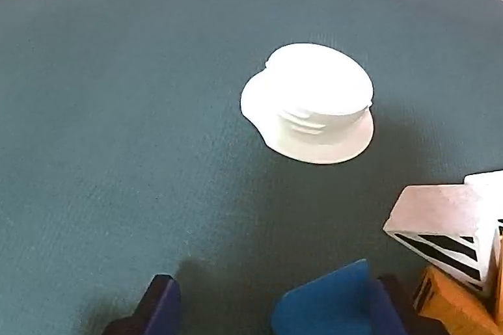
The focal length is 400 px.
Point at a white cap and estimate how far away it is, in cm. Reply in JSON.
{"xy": [308, 105], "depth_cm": 16.3}
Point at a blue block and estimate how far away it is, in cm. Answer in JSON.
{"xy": [325, 329], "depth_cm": 11.2}
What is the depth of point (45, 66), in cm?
17.8
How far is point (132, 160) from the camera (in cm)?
15.5
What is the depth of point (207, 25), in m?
0.22
